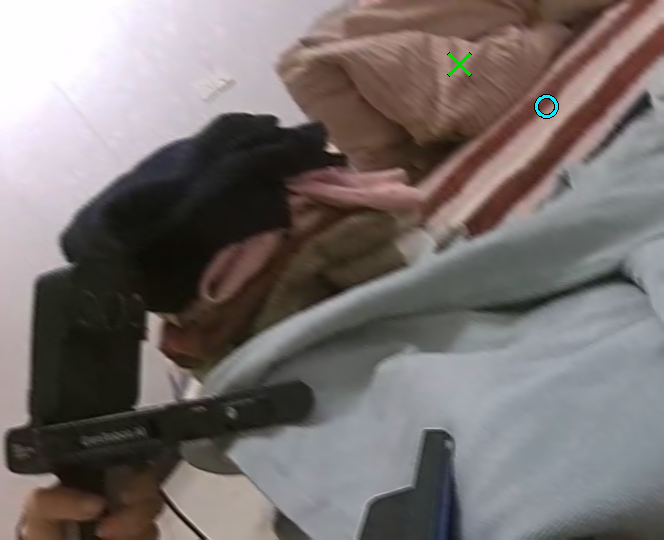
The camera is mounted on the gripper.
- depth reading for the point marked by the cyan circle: 28.4 inches.
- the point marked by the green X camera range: 31.7 inches.
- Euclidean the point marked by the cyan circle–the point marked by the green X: 6.3 inches.
